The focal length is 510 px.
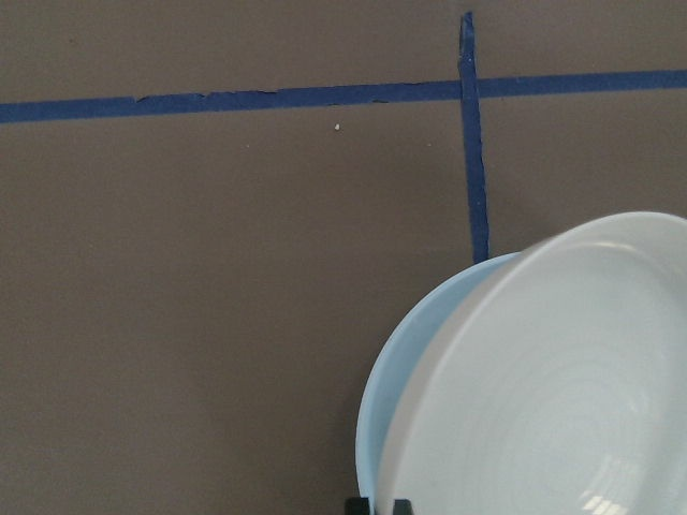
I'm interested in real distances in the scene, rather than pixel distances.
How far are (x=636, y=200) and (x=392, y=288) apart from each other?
137 mm

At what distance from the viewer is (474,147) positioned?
10.18 inches

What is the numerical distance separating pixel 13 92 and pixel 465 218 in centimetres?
23.1

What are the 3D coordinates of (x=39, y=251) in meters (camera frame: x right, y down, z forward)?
(-0.148, -0.008, 0.245)

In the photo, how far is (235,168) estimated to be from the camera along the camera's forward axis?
0.251 meters

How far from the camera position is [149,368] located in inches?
9.76

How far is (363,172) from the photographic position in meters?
0.255

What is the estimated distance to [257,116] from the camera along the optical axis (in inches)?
9.92

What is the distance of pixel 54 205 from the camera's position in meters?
0.245

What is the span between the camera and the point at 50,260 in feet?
0.803

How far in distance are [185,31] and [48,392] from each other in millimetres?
189

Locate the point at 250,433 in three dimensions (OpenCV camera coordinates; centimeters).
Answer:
(-4.6, 8.3, 25.1)

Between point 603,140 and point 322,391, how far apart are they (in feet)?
0.639

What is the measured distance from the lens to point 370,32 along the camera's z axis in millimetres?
256
